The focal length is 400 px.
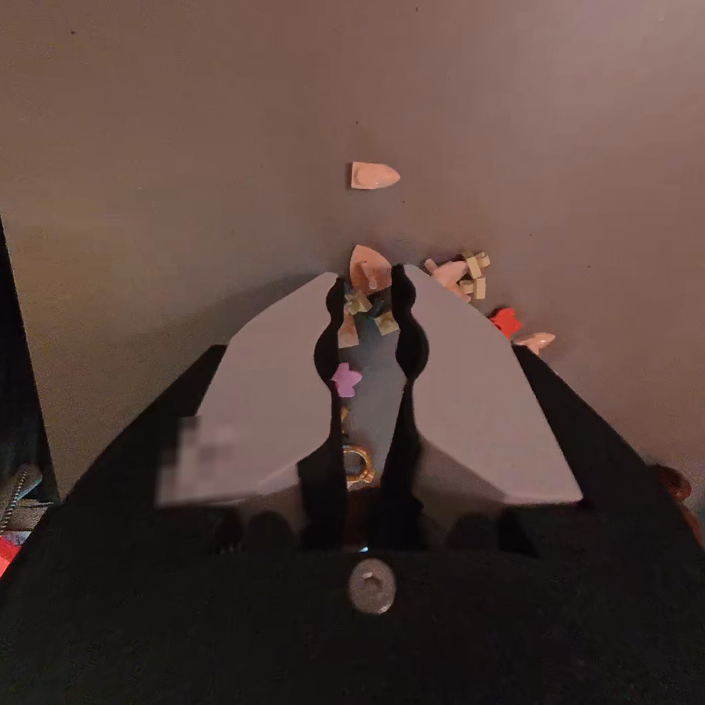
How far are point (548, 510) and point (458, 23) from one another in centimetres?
12.6

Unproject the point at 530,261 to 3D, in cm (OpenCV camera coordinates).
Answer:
(6.5, -3.4, 14.0)

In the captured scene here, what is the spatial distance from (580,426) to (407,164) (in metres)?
0.093

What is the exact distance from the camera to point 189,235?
13.5cm

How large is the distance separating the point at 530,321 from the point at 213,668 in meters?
0.141

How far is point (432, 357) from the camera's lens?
0.090 metres

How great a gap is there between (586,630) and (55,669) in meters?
0.060

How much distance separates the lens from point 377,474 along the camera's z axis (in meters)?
0.188

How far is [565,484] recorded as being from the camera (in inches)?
2.60

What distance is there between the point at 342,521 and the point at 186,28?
18.6cm

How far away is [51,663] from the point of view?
52mm

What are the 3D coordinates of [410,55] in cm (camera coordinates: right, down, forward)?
(1.7, -8.8, 10.8)

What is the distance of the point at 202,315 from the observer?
14.9 centimetres

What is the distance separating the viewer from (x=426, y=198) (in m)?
0.129

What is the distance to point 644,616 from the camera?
0.171 feet

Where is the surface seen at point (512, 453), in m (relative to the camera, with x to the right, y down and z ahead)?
(0.028, 0.017, 0.071)

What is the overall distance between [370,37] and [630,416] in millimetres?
180

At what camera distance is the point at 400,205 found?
130mm
